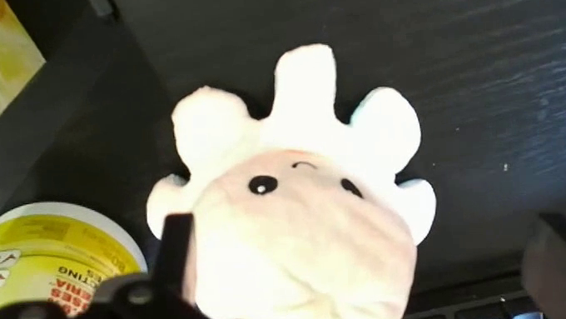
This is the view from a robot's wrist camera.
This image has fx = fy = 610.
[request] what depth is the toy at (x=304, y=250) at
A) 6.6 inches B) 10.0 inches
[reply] B) 10.0 inches
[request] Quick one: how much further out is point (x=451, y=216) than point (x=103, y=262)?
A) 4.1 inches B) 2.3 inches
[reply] B) 2.3 inches
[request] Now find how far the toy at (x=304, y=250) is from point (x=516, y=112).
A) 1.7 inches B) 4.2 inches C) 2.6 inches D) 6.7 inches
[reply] D) 6.7 inches
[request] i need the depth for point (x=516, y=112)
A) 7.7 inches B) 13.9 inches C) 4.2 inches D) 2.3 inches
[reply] B) 13.9 inches
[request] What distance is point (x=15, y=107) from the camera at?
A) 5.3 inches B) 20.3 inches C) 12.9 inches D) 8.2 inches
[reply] C) 12.9 inches
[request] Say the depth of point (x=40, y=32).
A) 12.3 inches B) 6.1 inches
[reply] A) 12.3 inches
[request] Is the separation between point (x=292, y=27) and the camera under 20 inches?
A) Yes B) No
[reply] A) Yes
